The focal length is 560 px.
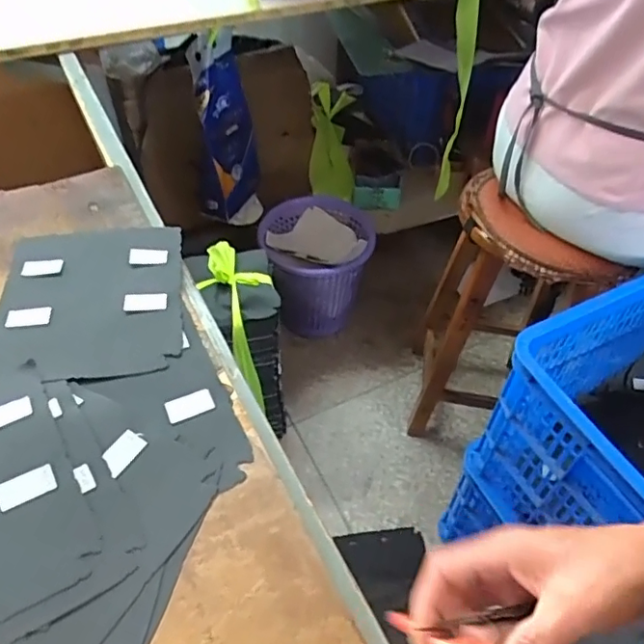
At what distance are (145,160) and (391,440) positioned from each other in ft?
3.196

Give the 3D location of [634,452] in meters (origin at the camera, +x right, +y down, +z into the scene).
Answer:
(0.521, 0.217, 0.932)

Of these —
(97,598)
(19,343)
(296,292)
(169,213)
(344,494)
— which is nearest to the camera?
(97,598)

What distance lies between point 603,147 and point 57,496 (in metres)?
0.724

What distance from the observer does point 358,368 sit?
57.54 inches

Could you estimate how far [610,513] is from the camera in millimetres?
674

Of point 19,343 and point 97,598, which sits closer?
point 97,598

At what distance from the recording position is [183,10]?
4.380ft

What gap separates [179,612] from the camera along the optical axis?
1.170ft

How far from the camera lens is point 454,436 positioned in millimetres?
1340

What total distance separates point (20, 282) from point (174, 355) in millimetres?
195

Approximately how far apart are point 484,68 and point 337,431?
36.49 inches

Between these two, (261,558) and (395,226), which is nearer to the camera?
(261,558)

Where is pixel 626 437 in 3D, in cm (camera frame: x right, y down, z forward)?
(51.4, 19.5, 94.7)

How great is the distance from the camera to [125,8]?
4.583 feet

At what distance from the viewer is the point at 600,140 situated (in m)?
0.717

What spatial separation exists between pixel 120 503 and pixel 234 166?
1191 mm

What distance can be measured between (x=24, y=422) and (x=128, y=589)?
6.12 inches

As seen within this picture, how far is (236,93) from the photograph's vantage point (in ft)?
4.685

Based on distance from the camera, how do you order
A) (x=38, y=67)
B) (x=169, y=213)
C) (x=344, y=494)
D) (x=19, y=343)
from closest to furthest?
(x=19, y=343) → (x=38, y=67) → (x=344, y=494) → (x=169, y=213)

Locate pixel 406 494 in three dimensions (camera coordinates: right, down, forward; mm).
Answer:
(187, 382, 1245)

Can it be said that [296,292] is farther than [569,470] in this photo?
Yes

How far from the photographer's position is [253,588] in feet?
1.207
